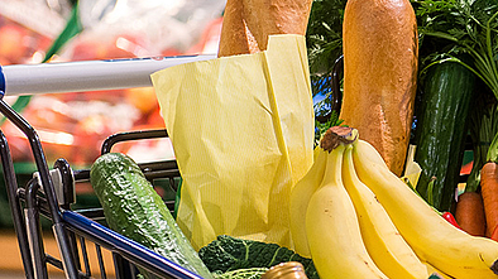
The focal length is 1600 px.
Operator: Estimate the distance between the camera and the bunch of banana at 382,234.
Robot: 1.34 meters
Operator: Checking: how far is the green leafy vegetable at 474,18 from my camera right now?
Robot: 1.48 meters
Operator: Say the depth of the yellow paper bag at 239,139.
Robot: 1.37 meters
Operator: How far apart, point to point, are the green leafy vegetable at 474,18 and the yellow paper bag at 239,139?
Robot: 0.26 meters
